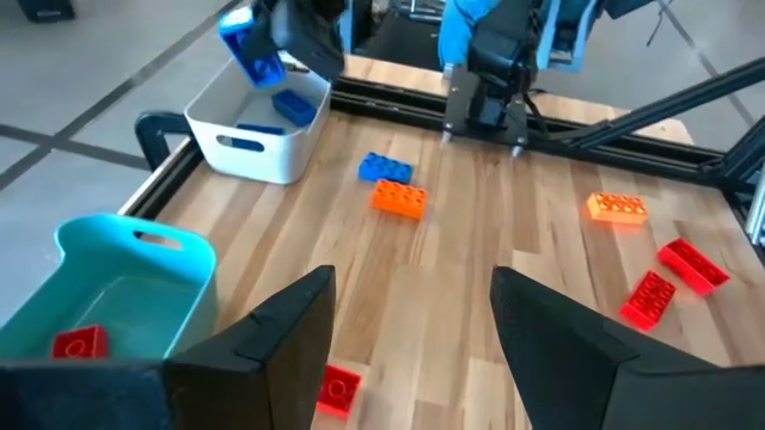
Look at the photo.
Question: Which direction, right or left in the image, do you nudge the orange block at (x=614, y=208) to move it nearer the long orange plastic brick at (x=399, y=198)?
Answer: left

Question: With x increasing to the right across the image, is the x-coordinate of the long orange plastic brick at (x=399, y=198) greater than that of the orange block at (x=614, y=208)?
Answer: no

